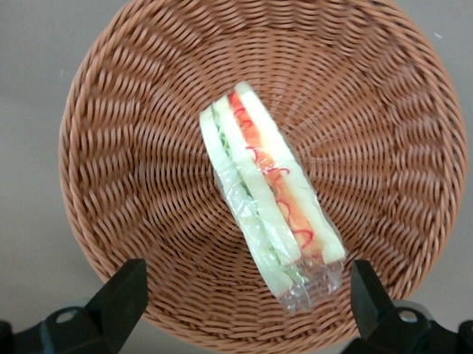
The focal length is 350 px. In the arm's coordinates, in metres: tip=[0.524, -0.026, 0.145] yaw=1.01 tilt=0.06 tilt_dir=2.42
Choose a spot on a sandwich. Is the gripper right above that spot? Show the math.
Sandwich: pixel (267, 195)
Where the gripper would land: (254, 243)
Offset right in the picture ≈ 0.008 m
Offset up in the picture ≈ 0.024 m
Picture right, in the arm's axes = (cos(yaw), sin(yaw)) = (cos(1.01), sin(1.01)) = (0.532, 0.847)
Picture up, in the arm's axes = (-sin(yaw), cos(yaw)) = (-0.847, 0.532)
Move = offset right * picture right + offset up * picture up = 0.008 * (0.532, 0.847) + 0.024 * (-0.847, 0.532) = (-0.016, 0.020) m
Goal = tip + move = (0.524, -0.026) + (-0.016, 0.020) = (0.508, -0.006) m
Distance to move = sqrt((-0.016)^2 + 0.020^2) = 0.026 m
Lined up (within 0.02 m)? 0.026 >= 0.02, so no
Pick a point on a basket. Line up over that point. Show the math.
Basket: pixel (158, 69)
Where the gripper would land: (254, 243)
Offset right in the picture ≈ -0.079 m
Offset up in the picture ≈ 0.109 m
Picture right, in the arm's axes = (cos(yaw), sin(yaw)) = (cos(1.01), sin(1.01)) = (0.532, 0.847)
Picture up, in the arm's axes = (-sin(yaw), cos(yaw)) = (-0.847, 0.532)
Move = offset right * picture right + offset up * picture up = -0.079 * (0.532, 0.847) + 0.109 * (-0.847, 0.532) = (-0.134, -0.009) m
Goal = tip + move = (0.524, -0.026) + (-0.134, -0.009) = (0.390, -0.035) m
Distance to move = sqrt((-0.134)^2 + (-0.009)^2) = 0.134 m
Lined up to begin with (within 0.02 m)? 0.134 >= 0.02, so no
